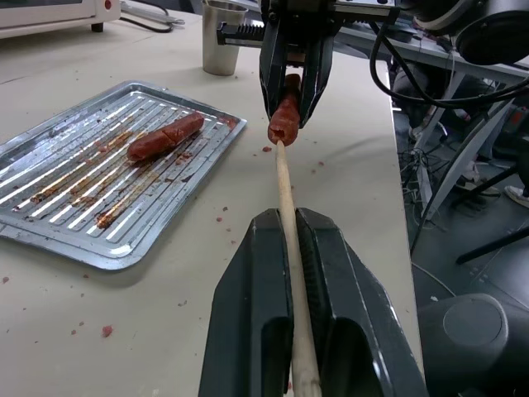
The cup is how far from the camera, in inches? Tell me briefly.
The cup is at a depth of 18.4 inches.

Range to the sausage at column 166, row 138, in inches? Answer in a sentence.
From the viewpoint of this photo, the sausage at column 166, row 138 is 11.0 inches away.

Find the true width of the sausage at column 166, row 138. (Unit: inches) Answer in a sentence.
The breadth of the sausage at column 166, row 138 is about 0.8 inches.

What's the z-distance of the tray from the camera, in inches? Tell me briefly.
The scene depth at the tray is 8.5 inches.

